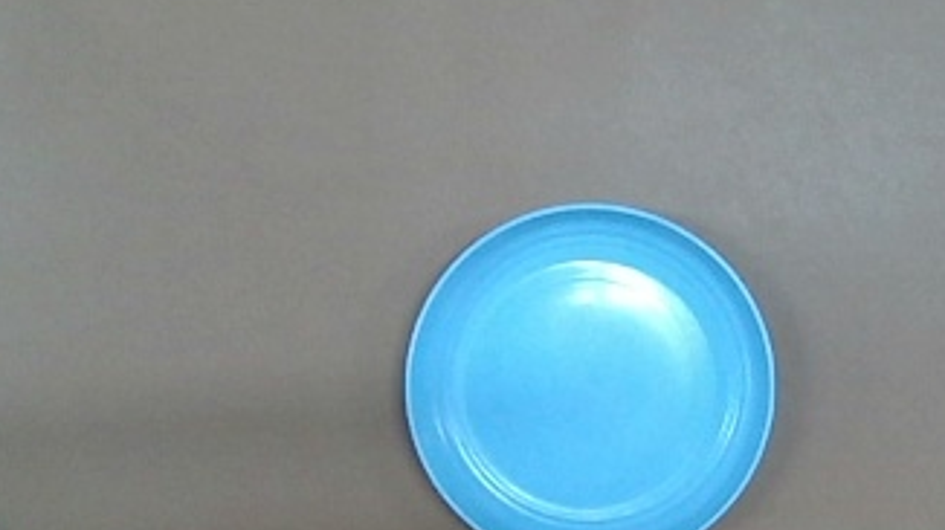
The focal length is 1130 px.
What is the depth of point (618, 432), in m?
0.620
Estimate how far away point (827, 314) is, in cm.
61.6
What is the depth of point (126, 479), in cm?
63.2
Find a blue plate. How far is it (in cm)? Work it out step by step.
Position in the image: (592, 360)
Edges: (407, 388), (772, 388)
Size in pixels = 772 - 407 = 365 px
Actual size ~ 19.6 cm
Depth = focal length * actual size / size in pixels = 1130 * 19.6 / 365 = 60.7 cm
